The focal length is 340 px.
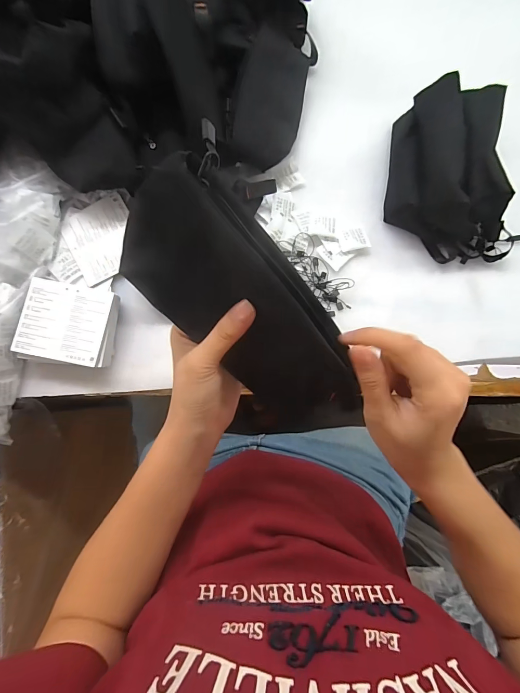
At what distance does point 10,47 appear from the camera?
1.064 feet

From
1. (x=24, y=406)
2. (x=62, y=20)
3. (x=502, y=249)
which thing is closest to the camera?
(x=62, y=20)

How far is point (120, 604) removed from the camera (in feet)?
0.90

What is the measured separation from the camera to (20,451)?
0.59 meters

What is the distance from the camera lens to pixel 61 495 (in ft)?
2.11

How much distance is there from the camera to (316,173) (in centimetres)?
45.9

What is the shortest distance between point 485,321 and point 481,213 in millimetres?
137

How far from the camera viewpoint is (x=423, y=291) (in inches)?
17.53

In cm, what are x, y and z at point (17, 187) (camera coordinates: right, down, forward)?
(-29.3, -19.2, 40.6)

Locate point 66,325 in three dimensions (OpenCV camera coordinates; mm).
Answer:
(-225, -25, 391)

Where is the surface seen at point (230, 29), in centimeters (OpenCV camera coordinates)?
(-3.8, -40.7, 43.0)

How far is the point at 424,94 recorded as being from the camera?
0.41 metres

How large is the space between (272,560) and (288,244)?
347 mm

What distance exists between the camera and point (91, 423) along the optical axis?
0.74m

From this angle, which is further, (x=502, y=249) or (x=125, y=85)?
(x=502, y=249)

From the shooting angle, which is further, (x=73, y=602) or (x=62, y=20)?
(x=62, y=20)

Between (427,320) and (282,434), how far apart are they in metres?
0.25

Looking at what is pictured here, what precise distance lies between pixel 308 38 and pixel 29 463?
81.8cm

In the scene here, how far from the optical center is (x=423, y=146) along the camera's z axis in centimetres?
40.8

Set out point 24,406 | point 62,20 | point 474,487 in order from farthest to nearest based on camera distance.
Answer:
1. point 24,406
2. point 62,20
3. point 474,487

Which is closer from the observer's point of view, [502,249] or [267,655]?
[267,655]

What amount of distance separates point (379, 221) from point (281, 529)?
1.276ft

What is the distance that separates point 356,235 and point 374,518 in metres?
0.34
